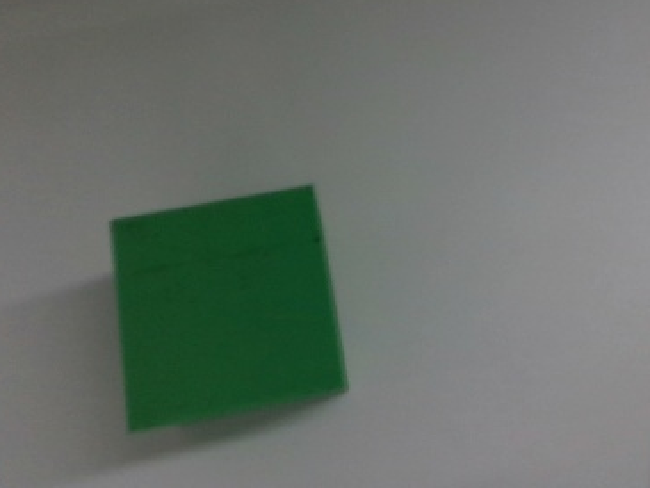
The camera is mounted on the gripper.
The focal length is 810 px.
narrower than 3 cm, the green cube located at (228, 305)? no
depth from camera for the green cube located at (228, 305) 19.9 cm
